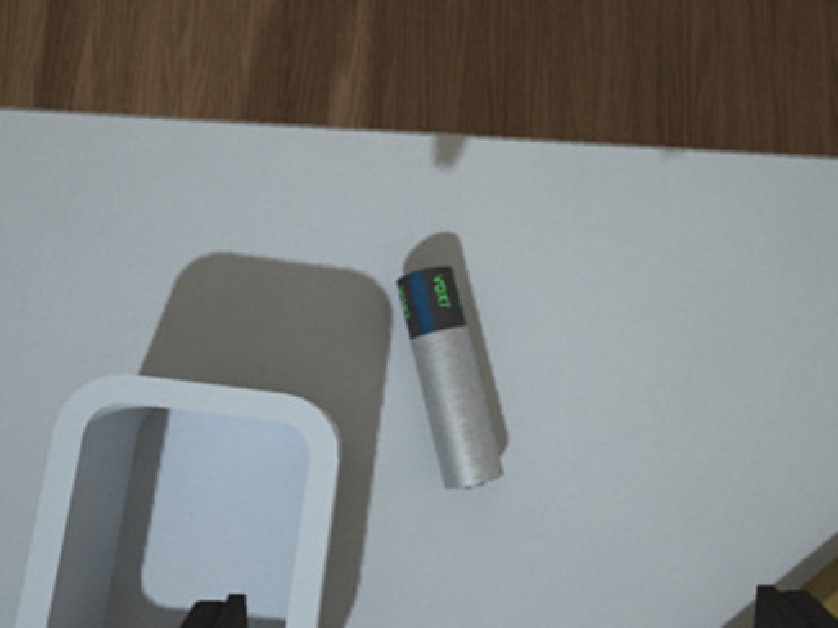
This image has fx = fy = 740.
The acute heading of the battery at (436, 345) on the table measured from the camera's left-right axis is 77 deg.
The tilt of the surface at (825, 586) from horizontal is 89 deg.
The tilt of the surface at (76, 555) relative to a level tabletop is 90 deg.
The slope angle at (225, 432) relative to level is 0 deg.
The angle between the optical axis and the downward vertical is 10 deg.
